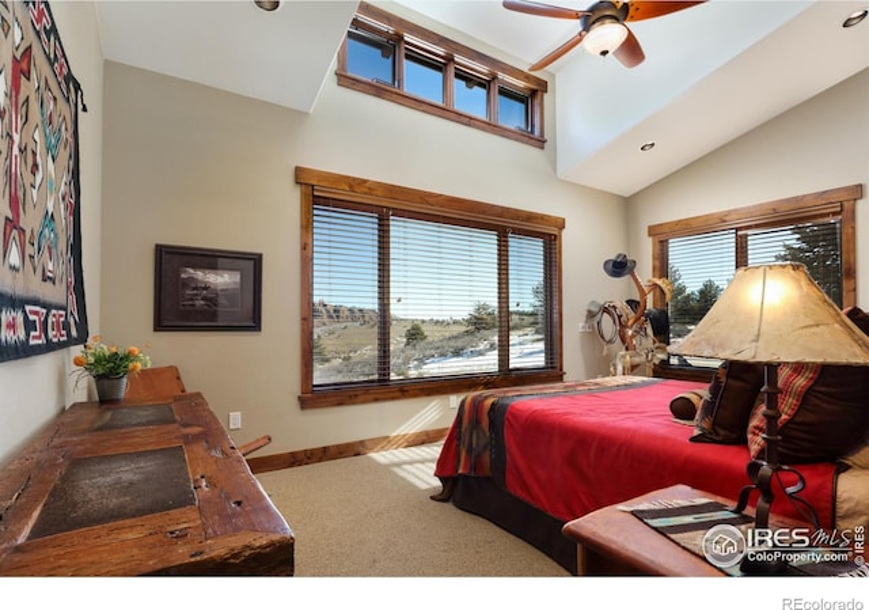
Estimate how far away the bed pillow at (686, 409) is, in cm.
196.2
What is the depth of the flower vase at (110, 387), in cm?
203.1
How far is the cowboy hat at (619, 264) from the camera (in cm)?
498.8
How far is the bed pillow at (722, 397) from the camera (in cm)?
158.7
